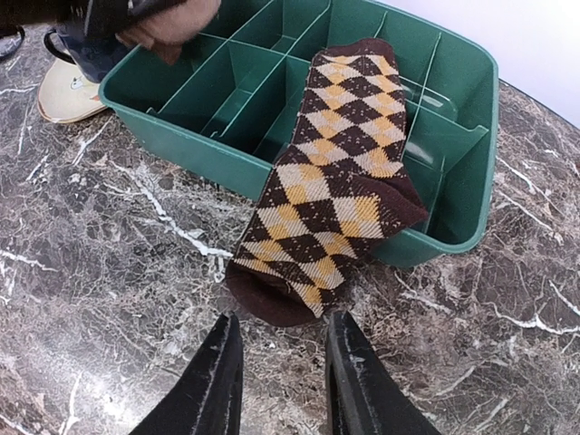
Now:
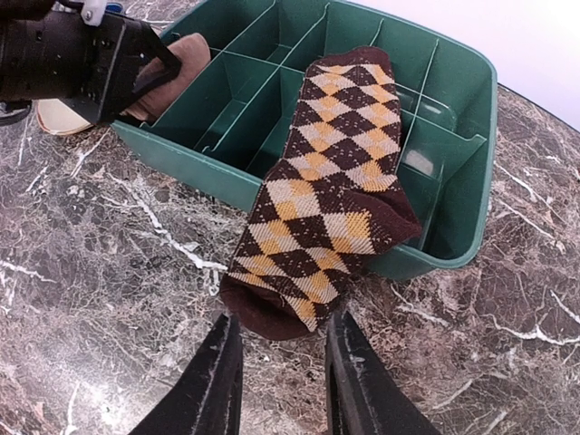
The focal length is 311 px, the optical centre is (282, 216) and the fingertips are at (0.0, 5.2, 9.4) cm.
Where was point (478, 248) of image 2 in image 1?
[481, 234]
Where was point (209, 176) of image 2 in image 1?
[217, 161]
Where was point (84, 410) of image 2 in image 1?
[87, 400]
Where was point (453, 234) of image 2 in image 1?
[457, 221]
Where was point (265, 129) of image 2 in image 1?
[269, 118]
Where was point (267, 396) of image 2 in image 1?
[273, 383]
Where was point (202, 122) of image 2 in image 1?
[207, 110]
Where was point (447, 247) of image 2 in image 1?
[451, 233]
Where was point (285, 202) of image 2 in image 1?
[295, 186]
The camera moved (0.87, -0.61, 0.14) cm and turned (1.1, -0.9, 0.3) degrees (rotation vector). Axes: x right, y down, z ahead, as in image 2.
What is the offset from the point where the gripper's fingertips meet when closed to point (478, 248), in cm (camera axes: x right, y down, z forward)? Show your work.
Same point in image 1: (481, 234)
Lens distortion: too large to triangulate
Estimated depth ≈ 16.4 cm
Right of the camera ≈ 12.0 cm
Down from the camera ≈ 2.0 cm
Offset = (right, down, depth) - fingertips = (12.0, 2.0, 16.4) - (0.0, 5.2, 9.4) = (12.0, -3.2, 7.0) cm
Is that point where the fingertips would close? no
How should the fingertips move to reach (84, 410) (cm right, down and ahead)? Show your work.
Same point in image 1: (87, 400)
Lens distortion: too large to triangulate
Estimated depth ≈ 19.4 cm
Right of the camera ≈ -17.0 cm
Down from the camera ≈ 16.7 cm
Offset = (right, down, depth) - fingertips = (-17.0, 16.7, 19.4) - (0.0, 5.2, 9.4) = (-17.0, 11.5, 10.0) cm
Is that point where the fingertips would close? no
